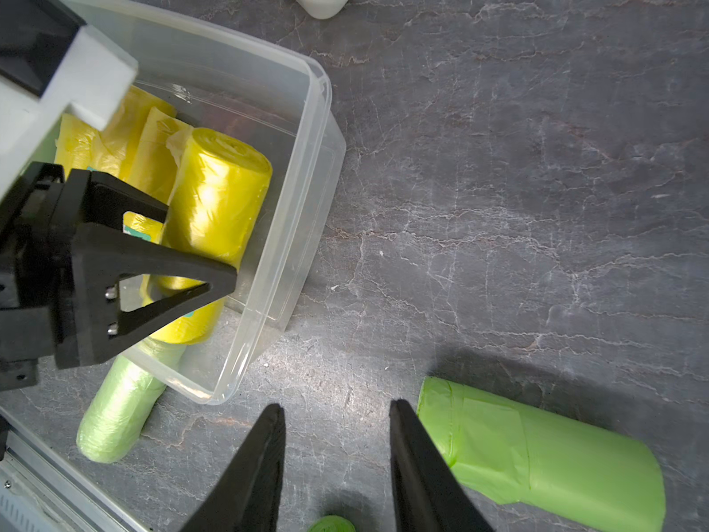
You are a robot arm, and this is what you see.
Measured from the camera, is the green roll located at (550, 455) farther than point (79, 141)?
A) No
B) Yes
A) No
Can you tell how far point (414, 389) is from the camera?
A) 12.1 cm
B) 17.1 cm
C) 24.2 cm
C) 24.2 cm
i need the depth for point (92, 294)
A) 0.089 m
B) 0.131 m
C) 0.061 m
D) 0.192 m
B) 0.131 m
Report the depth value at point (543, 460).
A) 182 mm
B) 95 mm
A) 182 mm
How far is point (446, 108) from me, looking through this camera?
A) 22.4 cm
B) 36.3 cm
A) 22.4 cm
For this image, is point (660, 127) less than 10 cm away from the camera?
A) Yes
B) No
B) No
